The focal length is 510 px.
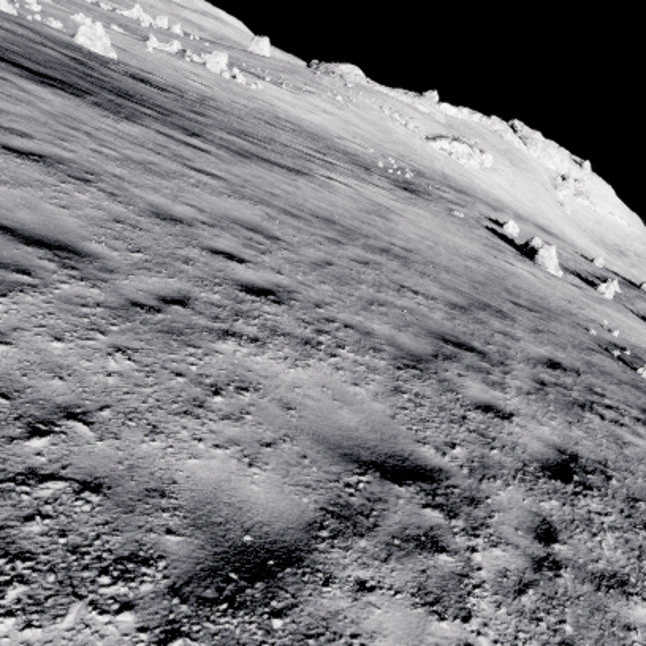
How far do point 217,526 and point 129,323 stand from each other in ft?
7.25

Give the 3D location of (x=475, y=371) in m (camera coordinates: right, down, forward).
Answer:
(2.21, 0.68, 7.14)

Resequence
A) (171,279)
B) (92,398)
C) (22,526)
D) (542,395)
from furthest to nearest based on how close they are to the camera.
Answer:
(542,395), (171,279), (92,398), (22,526)

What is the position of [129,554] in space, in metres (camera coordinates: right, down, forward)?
(-0.97, 1.17, 2.69)

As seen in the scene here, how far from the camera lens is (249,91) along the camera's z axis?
3668cm

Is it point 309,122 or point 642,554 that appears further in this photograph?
point 309,122

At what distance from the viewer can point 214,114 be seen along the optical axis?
22.2m

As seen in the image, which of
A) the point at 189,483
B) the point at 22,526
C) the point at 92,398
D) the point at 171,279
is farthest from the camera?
the point at 171,279

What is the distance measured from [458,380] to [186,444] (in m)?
4.03

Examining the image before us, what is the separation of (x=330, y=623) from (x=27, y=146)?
312 inches

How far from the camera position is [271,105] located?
35.2m

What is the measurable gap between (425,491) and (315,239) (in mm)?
6859

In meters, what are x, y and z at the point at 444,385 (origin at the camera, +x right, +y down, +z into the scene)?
(1.52, 0.77, 6.20)

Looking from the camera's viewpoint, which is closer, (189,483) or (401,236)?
(189,483)

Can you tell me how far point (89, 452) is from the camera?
3171mm

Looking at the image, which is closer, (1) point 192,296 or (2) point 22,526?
(2) point 22,526

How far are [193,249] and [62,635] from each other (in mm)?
5169

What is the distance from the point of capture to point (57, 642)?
224 cm

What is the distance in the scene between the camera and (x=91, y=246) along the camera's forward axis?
5660 millimetres

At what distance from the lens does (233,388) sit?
434 cm

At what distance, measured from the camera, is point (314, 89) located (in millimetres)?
52542

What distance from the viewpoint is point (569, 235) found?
7240cm

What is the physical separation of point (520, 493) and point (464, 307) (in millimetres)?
6117
